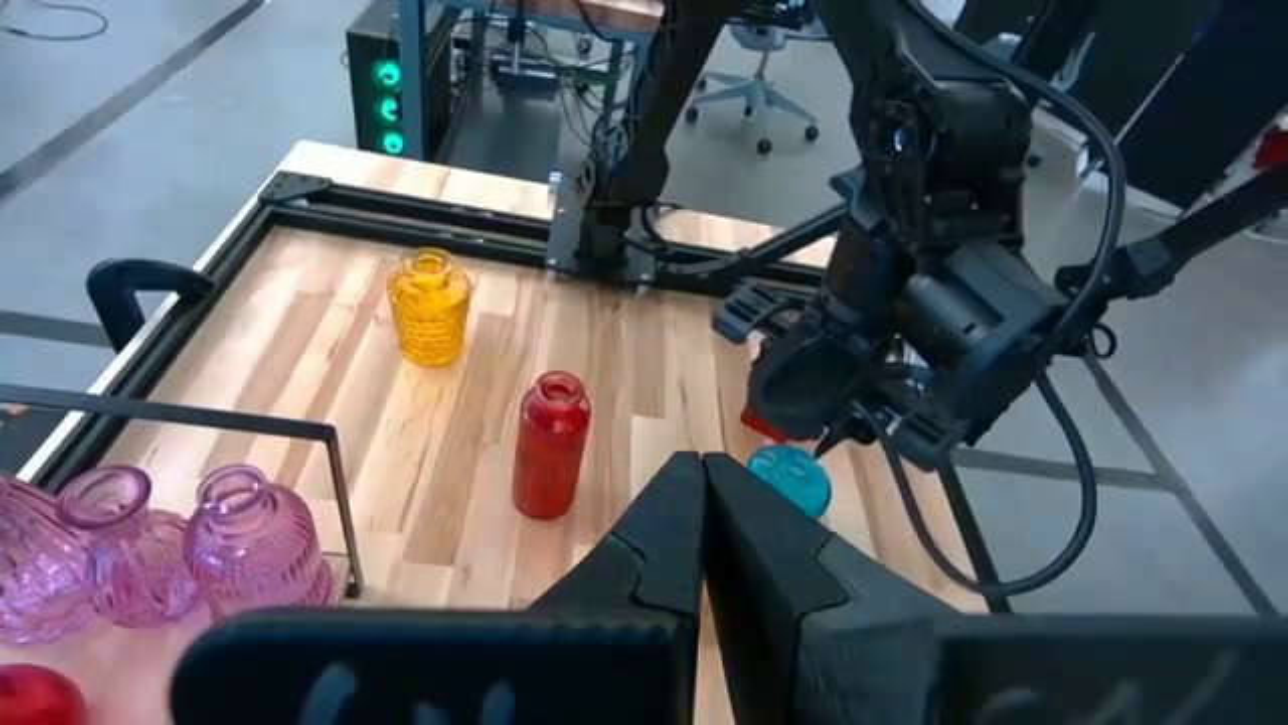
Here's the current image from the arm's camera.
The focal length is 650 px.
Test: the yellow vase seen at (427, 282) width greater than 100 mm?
no

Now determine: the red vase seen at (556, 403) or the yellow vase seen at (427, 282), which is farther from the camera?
yellow vase

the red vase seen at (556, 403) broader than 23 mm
yes

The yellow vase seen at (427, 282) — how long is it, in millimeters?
106

